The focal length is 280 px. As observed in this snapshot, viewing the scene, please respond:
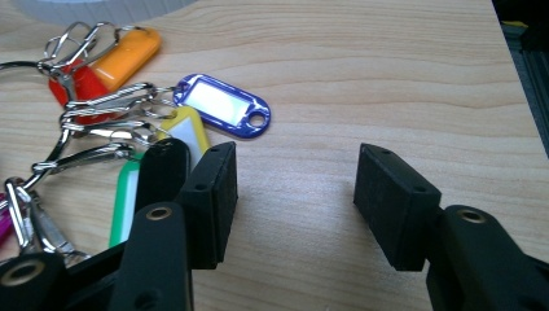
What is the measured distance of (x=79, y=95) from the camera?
0.129 metres

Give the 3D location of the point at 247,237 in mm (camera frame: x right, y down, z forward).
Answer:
(-10, 31, 104)

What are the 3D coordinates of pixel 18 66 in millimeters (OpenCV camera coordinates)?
(-133, -46, 146)

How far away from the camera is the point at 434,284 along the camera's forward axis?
0.207 feet

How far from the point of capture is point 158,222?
0.198ft

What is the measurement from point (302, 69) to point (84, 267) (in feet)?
0.399

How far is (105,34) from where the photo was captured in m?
0.161

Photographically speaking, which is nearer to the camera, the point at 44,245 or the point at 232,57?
the point at 44,245

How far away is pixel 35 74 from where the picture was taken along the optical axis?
0.148 meters

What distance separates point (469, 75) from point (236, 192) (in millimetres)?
128

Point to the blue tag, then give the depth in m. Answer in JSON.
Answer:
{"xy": [220, 103], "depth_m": 0.131}

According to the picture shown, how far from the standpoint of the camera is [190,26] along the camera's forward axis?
0.533 ft

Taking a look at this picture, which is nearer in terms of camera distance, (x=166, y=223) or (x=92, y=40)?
(x=166, y=223)

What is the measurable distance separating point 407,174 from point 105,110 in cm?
12.1

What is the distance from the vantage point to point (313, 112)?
130 mm

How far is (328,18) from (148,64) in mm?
104

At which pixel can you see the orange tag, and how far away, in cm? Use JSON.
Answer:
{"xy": [126, 55], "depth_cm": 14.3}

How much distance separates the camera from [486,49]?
0.147 metres

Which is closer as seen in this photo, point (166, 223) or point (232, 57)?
point (166, 223)
